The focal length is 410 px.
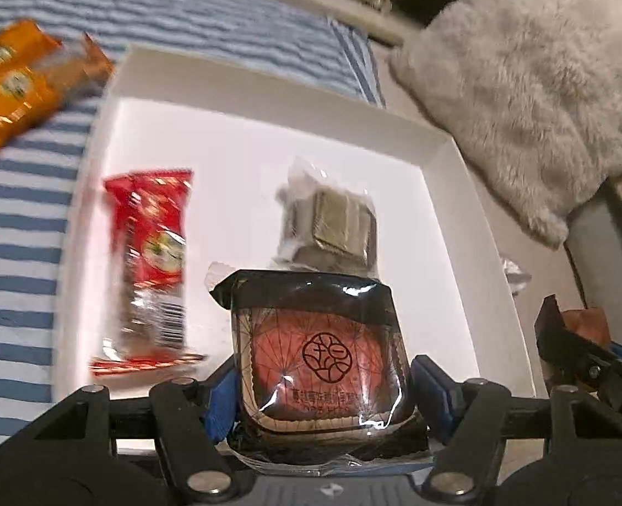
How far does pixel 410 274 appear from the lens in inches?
13.58

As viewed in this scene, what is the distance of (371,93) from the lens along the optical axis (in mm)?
450

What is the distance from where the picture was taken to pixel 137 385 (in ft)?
0.665

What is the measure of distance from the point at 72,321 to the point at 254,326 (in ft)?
0.413

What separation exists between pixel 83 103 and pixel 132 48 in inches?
2.32

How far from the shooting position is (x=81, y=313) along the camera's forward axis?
0.673ft

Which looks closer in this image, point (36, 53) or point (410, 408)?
point (410, 408)

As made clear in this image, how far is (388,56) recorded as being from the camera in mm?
563

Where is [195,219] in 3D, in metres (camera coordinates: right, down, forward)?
(-0.079, -0.023, 0.273)

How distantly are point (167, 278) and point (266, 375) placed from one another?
113 millimetres

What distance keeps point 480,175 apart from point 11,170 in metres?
0.535

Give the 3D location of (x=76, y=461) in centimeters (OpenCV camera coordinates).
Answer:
(-4.3, 3.7, 5.9)

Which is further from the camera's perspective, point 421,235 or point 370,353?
point 421,235

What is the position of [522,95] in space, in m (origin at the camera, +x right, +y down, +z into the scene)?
(0.259, -0.198, 0.436)

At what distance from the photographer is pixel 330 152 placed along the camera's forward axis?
372 millimetres

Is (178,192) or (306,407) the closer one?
(306,407)

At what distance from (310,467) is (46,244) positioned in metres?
0.205

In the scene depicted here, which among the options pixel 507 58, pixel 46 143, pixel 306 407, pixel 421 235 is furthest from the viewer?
pixel 507 58

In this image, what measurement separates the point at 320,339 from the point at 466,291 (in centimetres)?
26.4

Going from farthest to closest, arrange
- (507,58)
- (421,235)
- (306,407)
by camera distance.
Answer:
(507,58) → (421,235) → (306,407)

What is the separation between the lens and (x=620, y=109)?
395mm

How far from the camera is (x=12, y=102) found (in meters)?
0.215

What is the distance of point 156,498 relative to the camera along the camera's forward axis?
53 mm
